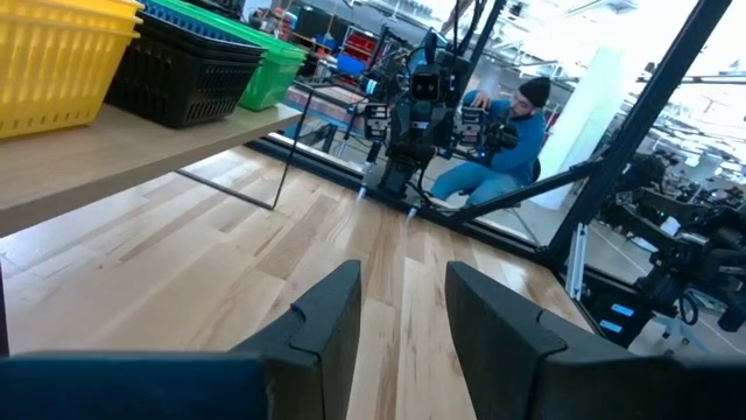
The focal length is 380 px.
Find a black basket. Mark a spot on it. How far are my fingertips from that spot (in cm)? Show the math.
Where the fingertips would meet: pixel (410, 279), depth: about 11.0 cm
Black basket: pixel (184, 71), depth: about 24.0 cm
Forward = object depth - fingertip depth = 24.0 - 11.0 = 13.0 cm
Right of the fingertips: about -13.2 cm
Down from the fingertips: about -10.9 cm
Distance = sqrt(forward^2 + right^2 + down^2) = sqrt(13.0^2 + (-13.2)^2 + (-10.9)^2) = 21.5 cm
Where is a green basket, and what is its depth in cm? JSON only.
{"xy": [273, 76], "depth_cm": 39.6}
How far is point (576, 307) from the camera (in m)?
0.645
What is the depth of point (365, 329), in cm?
38.7
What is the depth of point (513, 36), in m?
3.674
